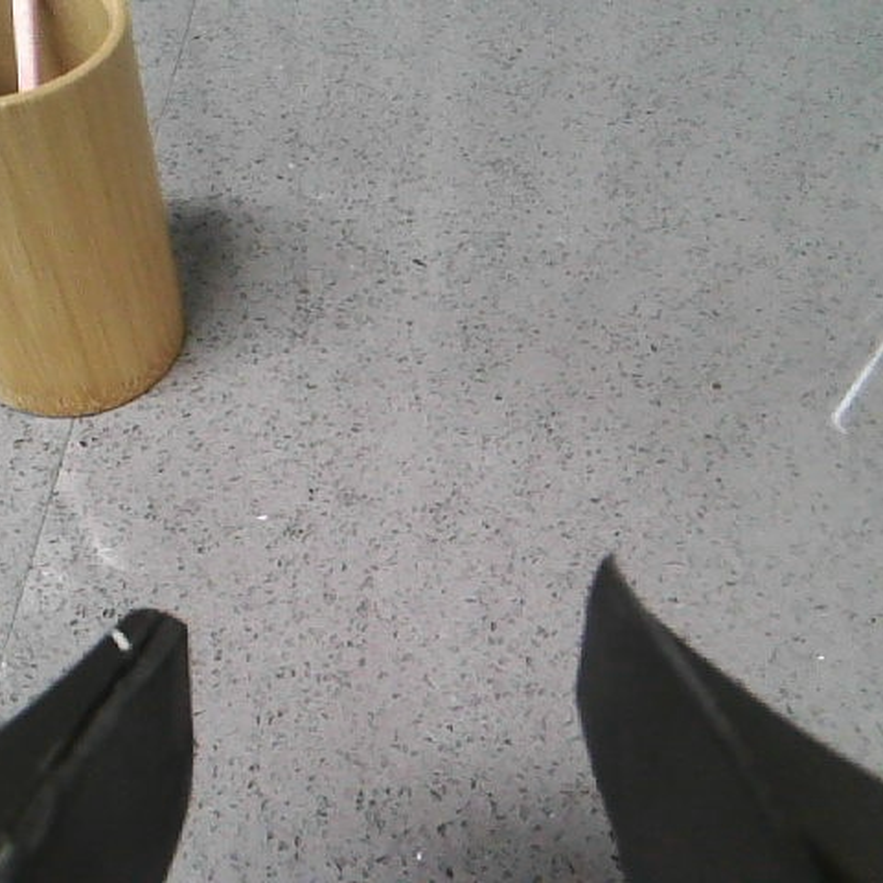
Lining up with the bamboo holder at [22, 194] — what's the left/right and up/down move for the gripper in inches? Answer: left by 3.8, up by 1.6
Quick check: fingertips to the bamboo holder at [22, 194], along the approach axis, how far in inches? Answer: 6.0
